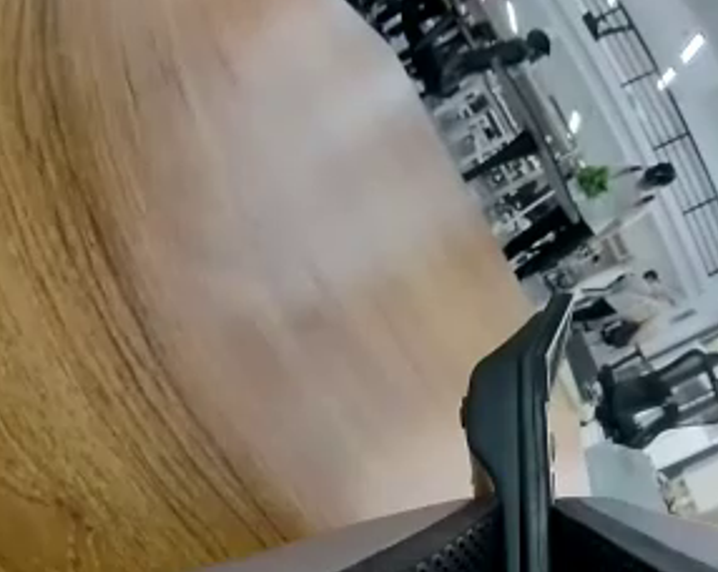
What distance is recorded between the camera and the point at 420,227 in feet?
1.432

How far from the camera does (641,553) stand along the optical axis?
0.169 feet

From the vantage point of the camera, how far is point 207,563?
10.1cm

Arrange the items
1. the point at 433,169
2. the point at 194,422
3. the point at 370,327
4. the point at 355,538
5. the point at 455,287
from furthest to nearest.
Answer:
the point at 433,169 > the point at 455,287 > the point at 370,327 > the point at 194,422 > the point at 355,538

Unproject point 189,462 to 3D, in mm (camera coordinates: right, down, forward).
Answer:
(-56, 52, 117)

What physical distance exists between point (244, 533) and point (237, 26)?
329 mm

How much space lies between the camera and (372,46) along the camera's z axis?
0.714 m

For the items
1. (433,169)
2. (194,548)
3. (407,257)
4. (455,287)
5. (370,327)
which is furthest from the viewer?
(433,169)

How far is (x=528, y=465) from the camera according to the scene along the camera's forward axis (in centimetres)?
8.4

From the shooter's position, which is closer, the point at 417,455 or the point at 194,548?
the point at 194,548

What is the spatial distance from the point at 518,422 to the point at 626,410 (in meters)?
2.276

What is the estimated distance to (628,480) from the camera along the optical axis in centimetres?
196.0

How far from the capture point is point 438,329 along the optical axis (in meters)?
0.333

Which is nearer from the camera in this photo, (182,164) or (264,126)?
(182,164)

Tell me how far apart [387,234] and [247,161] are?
15.1 cm

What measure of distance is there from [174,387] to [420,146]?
0.611 m

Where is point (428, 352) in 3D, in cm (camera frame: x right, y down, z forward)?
(5.2, 5.2, 29.6)

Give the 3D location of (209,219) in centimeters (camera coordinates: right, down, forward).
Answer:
(-6.8, -3.0, 18.2)

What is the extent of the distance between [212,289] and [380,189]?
0.839ft

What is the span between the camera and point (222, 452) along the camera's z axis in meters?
0.128

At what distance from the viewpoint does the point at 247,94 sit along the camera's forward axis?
25.7cm

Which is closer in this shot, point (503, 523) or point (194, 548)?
point (503, 523)

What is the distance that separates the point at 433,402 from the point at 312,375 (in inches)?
4.43
